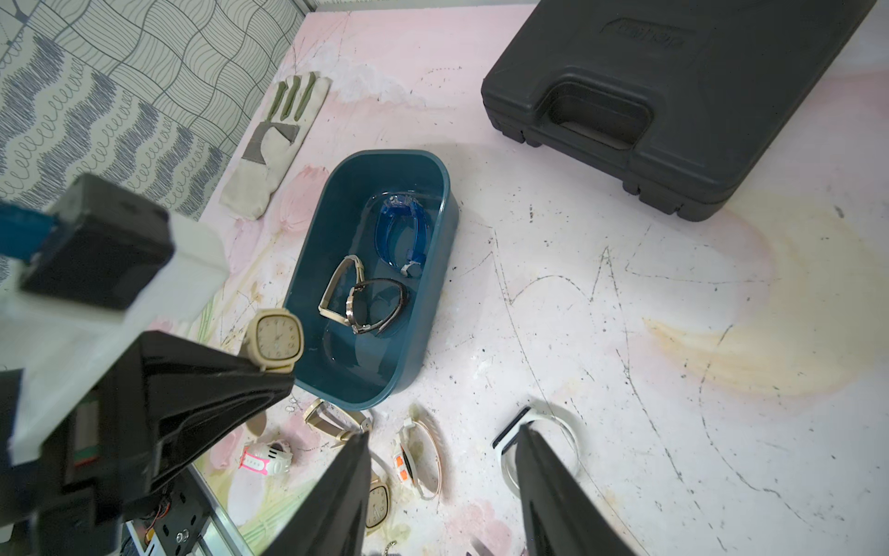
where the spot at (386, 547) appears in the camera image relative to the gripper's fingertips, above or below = below
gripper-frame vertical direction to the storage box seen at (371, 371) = down
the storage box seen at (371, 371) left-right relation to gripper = left
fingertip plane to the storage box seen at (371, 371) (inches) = 7.9
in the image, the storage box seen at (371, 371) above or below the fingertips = above
